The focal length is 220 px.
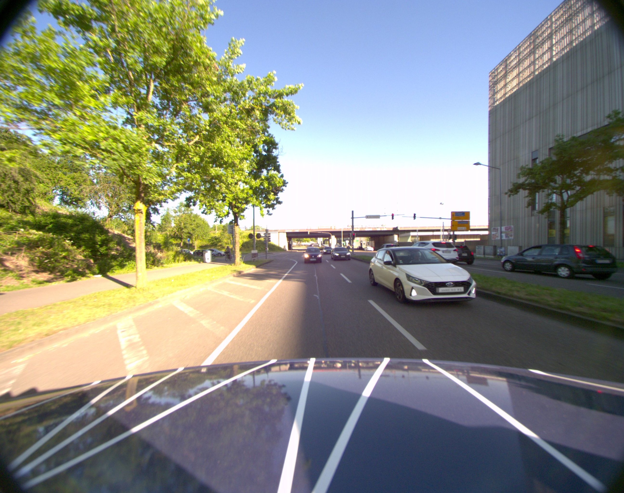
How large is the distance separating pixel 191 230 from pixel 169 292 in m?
32.3

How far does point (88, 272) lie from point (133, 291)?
7031 millimetres

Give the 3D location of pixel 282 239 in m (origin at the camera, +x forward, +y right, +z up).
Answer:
(73.26, -10.16, 3.20)

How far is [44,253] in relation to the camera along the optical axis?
10.5 meters

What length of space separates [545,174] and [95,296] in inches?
1071

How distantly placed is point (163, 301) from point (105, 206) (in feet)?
69.4

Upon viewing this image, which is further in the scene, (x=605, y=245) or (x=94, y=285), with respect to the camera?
(x=605, y=245)

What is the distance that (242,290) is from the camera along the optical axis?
8.79 meters

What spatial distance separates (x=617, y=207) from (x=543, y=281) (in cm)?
2038

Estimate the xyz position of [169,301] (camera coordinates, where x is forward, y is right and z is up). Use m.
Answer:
(6.96, -4.55, -1.65)

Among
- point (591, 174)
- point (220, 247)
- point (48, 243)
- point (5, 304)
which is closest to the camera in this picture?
point (5, 304)

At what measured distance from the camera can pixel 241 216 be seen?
16782 millimetres

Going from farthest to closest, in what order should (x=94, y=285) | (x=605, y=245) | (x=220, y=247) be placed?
(x=220, y=247) > (x=605, y=245) > (x=94, y=285)

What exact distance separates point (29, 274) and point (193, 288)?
7637 mm

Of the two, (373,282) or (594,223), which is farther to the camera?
(594,223)

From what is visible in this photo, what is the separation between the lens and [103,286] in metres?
9.11

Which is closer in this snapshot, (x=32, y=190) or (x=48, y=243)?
(x=48, y=243)

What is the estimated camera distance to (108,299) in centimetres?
702

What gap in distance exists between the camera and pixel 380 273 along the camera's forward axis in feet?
23.4

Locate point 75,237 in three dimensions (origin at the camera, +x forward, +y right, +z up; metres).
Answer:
(12.60, -13.68, 0.66)

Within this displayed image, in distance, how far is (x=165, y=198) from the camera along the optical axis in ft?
26.9

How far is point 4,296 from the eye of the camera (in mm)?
7495

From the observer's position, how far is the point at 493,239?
3246 cm
